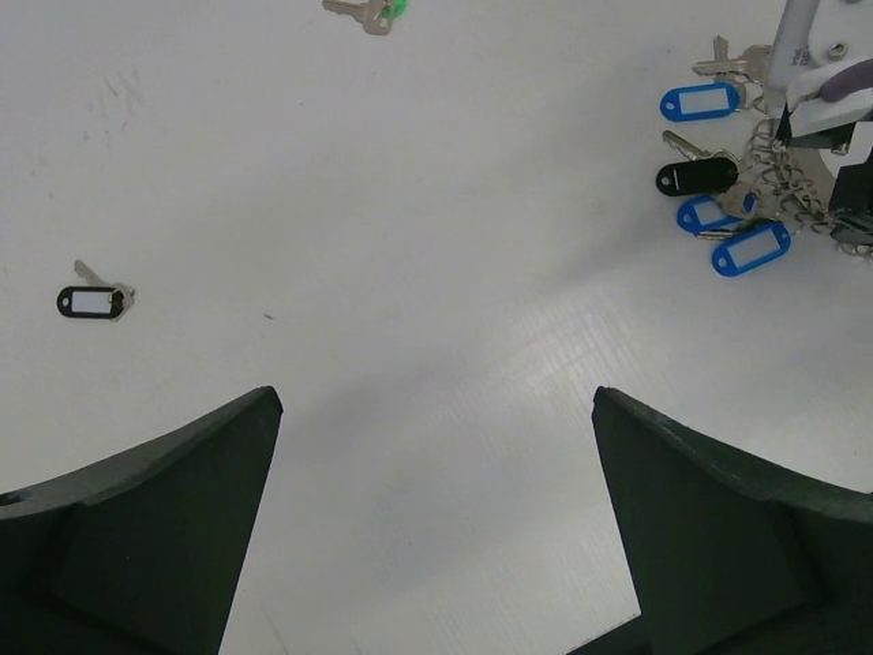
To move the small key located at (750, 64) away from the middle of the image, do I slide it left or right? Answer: right
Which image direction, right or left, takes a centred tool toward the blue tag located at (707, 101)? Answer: right
